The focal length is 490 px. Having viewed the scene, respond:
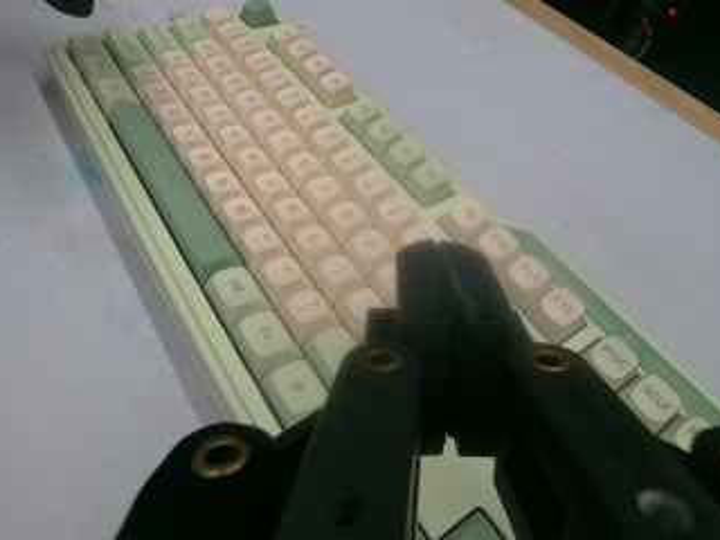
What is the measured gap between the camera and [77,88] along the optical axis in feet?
0.856

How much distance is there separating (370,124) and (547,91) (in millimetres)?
204

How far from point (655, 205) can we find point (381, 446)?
1.030ft

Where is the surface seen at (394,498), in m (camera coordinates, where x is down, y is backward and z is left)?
(0.024, -0.050, -0.004)

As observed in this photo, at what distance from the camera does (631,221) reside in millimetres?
288

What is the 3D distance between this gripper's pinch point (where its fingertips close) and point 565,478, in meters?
0.060

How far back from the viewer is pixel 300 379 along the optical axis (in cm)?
16.5

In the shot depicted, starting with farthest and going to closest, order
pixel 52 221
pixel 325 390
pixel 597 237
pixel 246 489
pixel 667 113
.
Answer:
pixel 667 113 → pixel 597 237 → pixel 52 221 → pixel 325 390 → pixel 246 489

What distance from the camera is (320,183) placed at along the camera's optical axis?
0.224 m

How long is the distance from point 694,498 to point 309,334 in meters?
0.140

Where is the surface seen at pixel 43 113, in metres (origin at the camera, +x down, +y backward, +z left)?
(-0.085, -0.279, 0.172)

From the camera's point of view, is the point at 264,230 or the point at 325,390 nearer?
the point at 325,390

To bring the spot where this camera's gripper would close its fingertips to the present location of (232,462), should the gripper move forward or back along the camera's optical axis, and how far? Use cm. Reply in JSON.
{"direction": "back", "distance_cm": 5.1}

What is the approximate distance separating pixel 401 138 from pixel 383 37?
195 millimetres

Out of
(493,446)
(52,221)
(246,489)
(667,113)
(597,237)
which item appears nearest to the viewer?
(246,489)

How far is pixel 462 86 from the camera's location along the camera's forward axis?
0.363 m

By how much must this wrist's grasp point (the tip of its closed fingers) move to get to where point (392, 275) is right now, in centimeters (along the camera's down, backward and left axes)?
(-0.4, -8.4, 0.4)

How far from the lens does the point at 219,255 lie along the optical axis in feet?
0.639

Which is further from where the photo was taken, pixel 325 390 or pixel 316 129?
pixel 316 129

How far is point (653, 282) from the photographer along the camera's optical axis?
0.256m

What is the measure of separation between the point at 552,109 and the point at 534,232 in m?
0.185

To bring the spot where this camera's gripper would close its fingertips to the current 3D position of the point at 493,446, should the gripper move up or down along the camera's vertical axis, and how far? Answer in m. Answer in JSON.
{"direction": "down", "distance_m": 0.023}

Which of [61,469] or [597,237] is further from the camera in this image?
[597,237]

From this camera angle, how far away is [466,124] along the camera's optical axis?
330mm

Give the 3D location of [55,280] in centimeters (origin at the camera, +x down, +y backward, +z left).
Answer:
(0.4, -21.2, 12.6)

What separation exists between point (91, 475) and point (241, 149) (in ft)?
0.485

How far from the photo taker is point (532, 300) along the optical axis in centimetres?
19.1
